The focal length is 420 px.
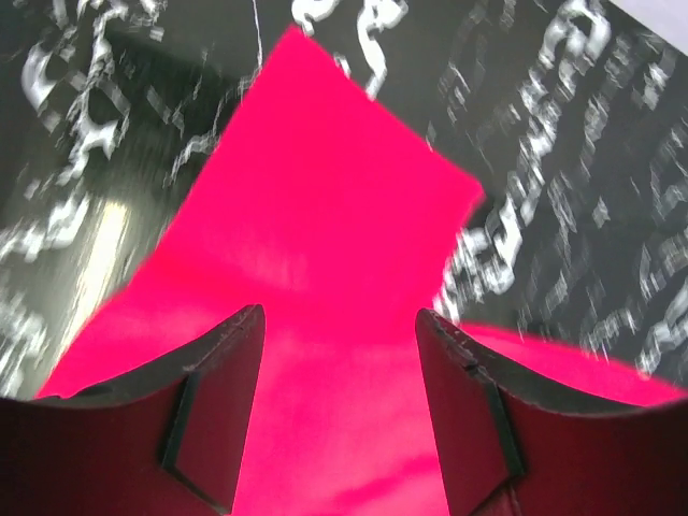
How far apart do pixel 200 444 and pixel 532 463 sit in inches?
2.44

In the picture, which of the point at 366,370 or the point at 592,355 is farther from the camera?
the point at 592,355

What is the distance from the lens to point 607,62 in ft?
0.978

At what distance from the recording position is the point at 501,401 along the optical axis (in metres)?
0.073

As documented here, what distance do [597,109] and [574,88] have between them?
2.6 cm

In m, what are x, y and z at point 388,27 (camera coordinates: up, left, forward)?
(0.144, -0.026, 0.255)

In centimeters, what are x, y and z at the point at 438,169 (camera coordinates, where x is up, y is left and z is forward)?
(6.3, -6.3, 28.4)

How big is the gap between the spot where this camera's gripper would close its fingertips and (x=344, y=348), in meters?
0.153

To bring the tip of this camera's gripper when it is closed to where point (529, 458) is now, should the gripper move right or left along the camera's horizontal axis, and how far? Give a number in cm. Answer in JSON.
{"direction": "right", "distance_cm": 2.9}

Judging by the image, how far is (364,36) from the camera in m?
0.253

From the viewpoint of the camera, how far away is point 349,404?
30.7 cm

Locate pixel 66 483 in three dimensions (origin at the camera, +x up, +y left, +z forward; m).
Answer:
(-0.026, 0.033, 0.049)

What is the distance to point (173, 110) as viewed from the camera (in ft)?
0.775

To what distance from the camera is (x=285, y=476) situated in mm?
308

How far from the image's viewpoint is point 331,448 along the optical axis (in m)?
0.313

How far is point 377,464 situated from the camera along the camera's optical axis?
0.324 metres

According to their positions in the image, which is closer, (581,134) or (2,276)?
(2,276)

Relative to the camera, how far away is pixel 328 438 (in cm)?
31.0

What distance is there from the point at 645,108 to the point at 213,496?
380 mm

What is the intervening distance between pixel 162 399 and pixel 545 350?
1.124 ft

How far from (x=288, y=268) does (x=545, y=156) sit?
202 mm

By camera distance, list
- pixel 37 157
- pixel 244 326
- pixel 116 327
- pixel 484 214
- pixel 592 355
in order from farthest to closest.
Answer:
pixel 592 355, pixel 484 214, pixel 116 327, pixel 37 157, pixel 244 326

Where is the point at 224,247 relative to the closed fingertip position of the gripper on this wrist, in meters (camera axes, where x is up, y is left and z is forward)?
(0.028, 0.073, 0.111)

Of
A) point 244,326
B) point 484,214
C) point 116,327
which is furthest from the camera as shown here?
point 484,214

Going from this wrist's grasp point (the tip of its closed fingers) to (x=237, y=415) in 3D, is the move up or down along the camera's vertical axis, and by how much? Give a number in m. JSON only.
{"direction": "down", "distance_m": 0.022}

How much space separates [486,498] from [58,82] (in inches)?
10.51
